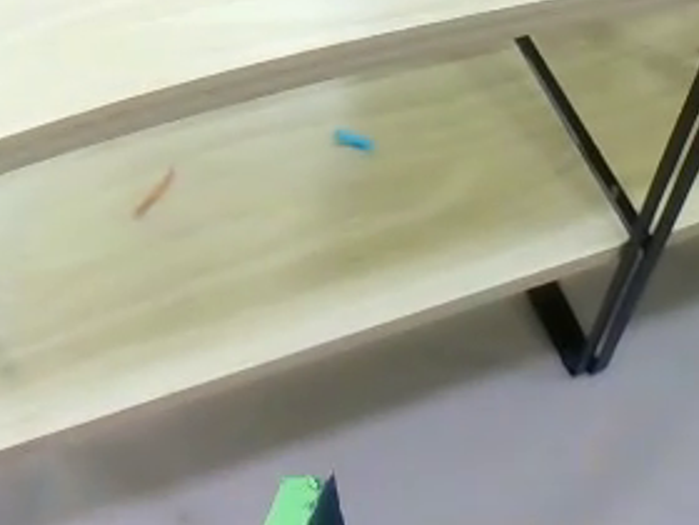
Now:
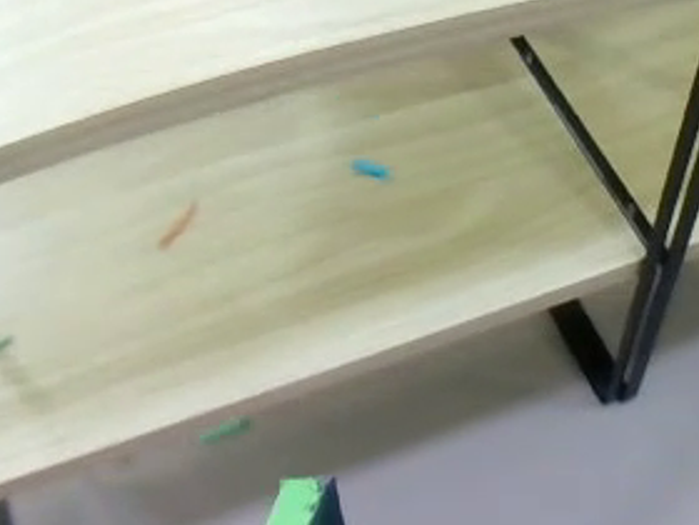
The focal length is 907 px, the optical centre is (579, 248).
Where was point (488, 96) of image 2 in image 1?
[472, 67]
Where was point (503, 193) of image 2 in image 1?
[486, 170]
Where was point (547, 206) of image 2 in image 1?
[531, 185]
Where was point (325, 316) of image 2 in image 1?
[306, 293]
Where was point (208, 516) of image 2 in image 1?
[176, 481]
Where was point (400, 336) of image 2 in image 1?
[382, 316]
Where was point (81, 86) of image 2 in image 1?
[74, 77]
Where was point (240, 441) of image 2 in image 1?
[209, 404]
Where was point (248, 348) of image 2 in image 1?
[227, 324]
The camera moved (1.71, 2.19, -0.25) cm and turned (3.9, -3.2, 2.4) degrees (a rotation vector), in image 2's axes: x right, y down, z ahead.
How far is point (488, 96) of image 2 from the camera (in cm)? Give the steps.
Same point in image 1: (472, 67)
Lens distortion: small
With the camera's turn undone = (472, 67) rotated by (-3.9, 3.2, -2.4) degrees = (518, 135)
Disparity in y = 135 - 96 = 39 px
Pixels from centre = 135 - 248 = -113 px
Depth = (focal length × move down - pixels from centre × move ahead) / disparity = (907 × 2.19 - (-113) × (-0.25)) / 39 = (1986.33 - 28.25) / 39 = 1958.08 / 39 = 50.2 cm
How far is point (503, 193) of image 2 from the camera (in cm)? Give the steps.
Same point in image 1: (486, 170)
Lens distortion: small
With the camera's turn undone = (486, 170) rotated by (-3.9, 3.2, -2.4) degrees = (535, 235)
Disparity in y = 235 - 193 = 42 px
Pixels from centre = 235 - 248 = -13 px
Depth = (focal length × move down - pixels from centre × move ahead) / disparity = (907 × 2.19 - (-13) × (-0.25)) / 42 = (1986.33 - 3.25) / 42 = 1983.08 / 42 = 47.2 cm
